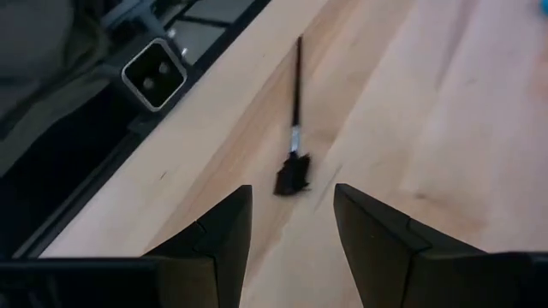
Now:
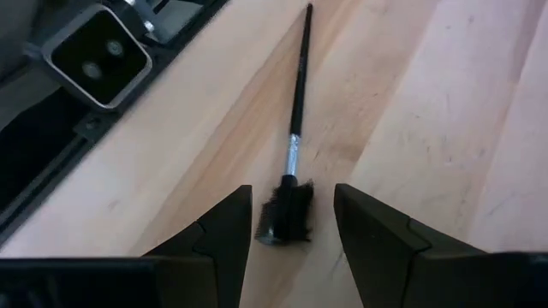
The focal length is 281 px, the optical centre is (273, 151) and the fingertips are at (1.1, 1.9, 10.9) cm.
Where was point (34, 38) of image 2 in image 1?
[111, 62]
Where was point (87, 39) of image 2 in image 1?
[147, 62]
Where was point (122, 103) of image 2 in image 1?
[166, 107]
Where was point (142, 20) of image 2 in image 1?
[179, 48]
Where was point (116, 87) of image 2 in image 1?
[164, 95]
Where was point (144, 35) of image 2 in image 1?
[181, 59]
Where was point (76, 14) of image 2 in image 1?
[144, 45]
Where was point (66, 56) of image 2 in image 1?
[134, 73]
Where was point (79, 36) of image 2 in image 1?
[141, 60]
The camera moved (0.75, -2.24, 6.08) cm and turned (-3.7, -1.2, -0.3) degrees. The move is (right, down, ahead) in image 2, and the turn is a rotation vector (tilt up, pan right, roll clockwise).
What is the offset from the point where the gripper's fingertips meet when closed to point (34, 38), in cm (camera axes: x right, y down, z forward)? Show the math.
In image 1: (111, 62)
Lens distortion: small
Corrected for the turn = (111, 62) rotated by (3.7, 1.2, 0.3) degrees = (116, 42)
Parallax in x = 116 - 34 = 82 px
Pixels from centre = 116 - 273 = -157 px
Depth = (focal length * move right - pixels from centre * move ahead) / parallax = (281 * 0.75 - (-157) * 6.08) / 82 = (210.75 - (-954.56)) / 82 = 1165.31 / 82 = 14.2 cm
Right of the camera = (x - centre x) * depth / focal length = (34 - 273) * 14.2 / 281 = -12.1 cm
Down from the camera = (y - centre y) * depth / focal length = (38 - 151) * 14.2 / 281 = -5.7 cm
Offset = (right, down, depth) - fingertips = (-12.1, -5.7, 14.2) - (1.1, 1.9, 10.9) = (-13.2, -7.6, 3.3) cm
Between the fingers? no
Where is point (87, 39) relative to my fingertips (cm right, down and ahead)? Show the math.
In image 1: (147, 62)
Lens distortion: small
Corrected for the turn = (147, 62) rotated by (3.7, 1.2, 0.3) degrees = (152, 42)
Parallax in x = 152 - 87 = 65 px
Pixels from centre = 152 - 273 = -121 px
Depth = (focal length * move right - pixels from centre * move ahead) / parallax = (281 * 0.75 - (-121) * 6.08) / 65 = (210.75 - (-735.68)) / 65 = 946.43 / 65 = 14.6 cm
Right of the camera: about -9.8 cm
Down from the camera: about -5.9 cm
Offset = (right, down, depth) - fingertips = (-9.8, -5.9, 14.6) - (1.1, 1.9, 10.9) = (-10.9, -7.8, 3.7) cm
Between the fingers? no
